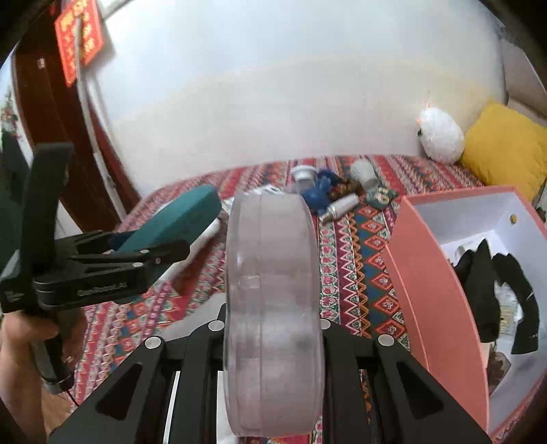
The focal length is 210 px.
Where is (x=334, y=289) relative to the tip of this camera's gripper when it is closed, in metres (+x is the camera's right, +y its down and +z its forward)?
(0.103, 0.053, 0.186)

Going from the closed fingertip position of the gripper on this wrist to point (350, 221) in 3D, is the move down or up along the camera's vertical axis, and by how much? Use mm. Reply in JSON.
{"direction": "up", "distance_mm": 60}

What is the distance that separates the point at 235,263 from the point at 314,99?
66.1 cm

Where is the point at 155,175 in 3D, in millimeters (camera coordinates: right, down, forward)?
(-514, -260, 831)

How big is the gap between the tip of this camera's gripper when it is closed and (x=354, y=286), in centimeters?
23.2

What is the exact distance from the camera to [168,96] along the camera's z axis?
23.08 inches

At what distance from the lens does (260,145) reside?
0.694m

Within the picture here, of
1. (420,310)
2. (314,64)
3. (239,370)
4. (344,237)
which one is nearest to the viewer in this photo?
(239,370)

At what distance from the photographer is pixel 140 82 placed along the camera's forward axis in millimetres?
539

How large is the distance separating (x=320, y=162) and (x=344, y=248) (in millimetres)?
354

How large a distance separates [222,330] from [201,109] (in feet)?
2.455

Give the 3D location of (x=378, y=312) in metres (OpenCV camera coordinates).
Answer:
(0.164, 0.120, 0.269)

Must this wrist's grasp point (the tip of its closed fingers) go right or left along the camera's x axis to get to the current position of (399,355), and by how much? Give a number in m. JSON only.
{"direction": "right", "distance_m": 0.046}

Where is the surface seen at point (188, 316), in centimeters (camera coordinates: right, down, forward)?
(-14.0, 14.6, 32.9)

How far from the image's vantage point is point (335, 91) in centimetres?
52.4

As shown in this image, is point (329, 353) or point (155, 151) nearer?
point (329, 353)

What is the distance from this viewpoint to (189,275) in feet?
1.313

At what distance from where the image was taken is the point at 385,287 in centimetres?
29.5

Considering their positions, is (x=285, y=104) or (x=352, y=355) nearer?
(x=352, y=355)

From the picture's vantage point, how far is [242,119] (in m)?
0.633

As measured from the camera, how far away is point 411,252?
0.773ft

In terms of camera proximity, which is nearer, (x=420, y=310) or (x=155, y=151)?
(x=420, y=310)

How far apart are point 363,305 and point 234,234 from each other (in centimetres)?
27.6

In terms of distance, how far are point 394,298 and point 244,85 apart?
27.32 inches

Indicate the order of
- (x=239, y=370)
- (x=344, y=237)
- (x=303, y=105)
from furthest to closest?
(x=303, y=105)
(x=344, y=237)
(x=239, y=370)

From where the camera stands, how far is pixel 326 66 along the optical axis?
1.553 feet

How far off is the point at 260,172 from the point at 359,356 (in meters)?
0.632
